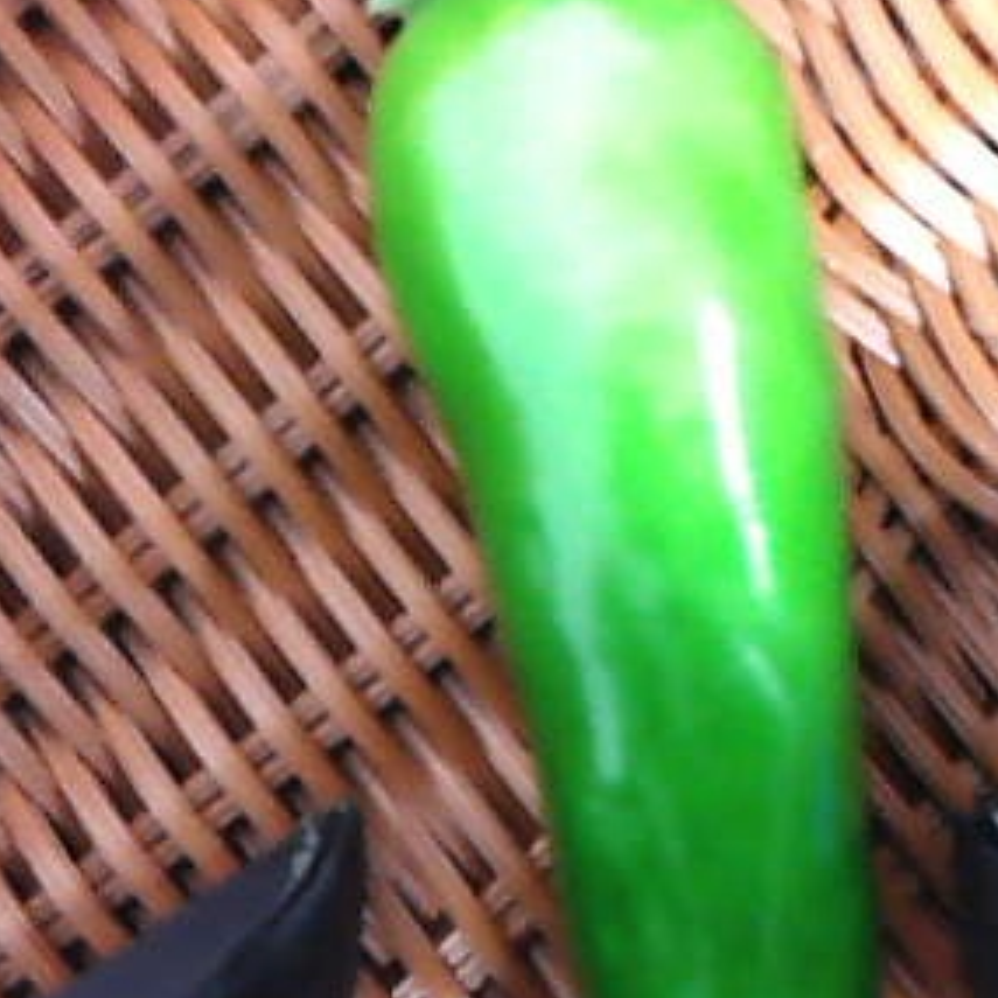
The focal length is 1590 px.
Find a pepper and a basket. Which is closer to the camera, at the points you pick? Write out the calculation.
Pepper: pixel (639, 635), depth: about 11.6 cm
Basket: pixel (43, 390), depth: about 14.1 cm
Comparison: 11.6 < 14.1
Answer: pepper
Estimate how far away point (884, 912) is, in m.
0.142
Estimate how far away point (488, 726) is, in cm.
14.0
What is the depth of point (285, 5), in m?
0.145
